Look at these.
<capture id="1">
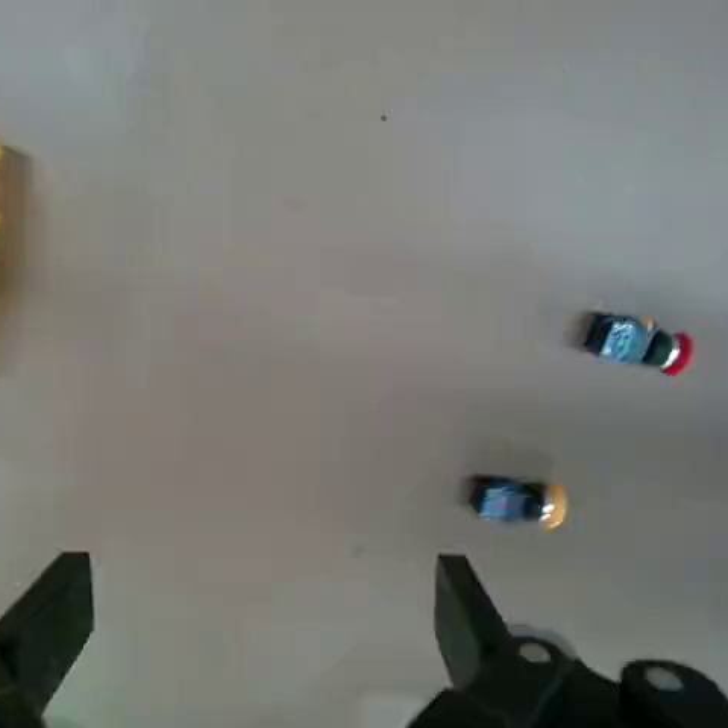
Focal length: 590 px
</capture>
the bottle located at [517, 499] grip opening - 39 mm
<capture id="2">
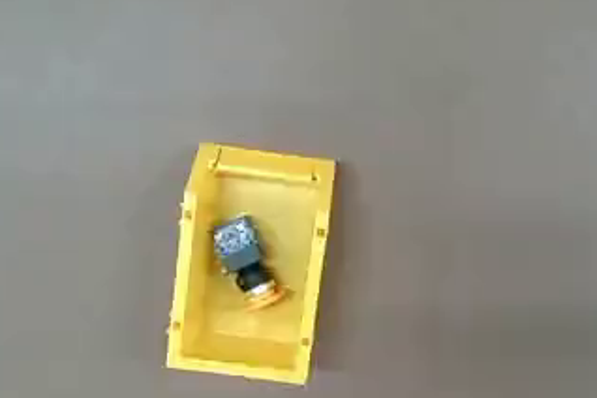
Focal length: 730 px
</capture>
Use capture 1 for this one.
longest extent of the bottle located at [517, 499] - 99 mm
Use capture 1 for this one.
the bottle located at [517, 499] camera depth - 540 mm
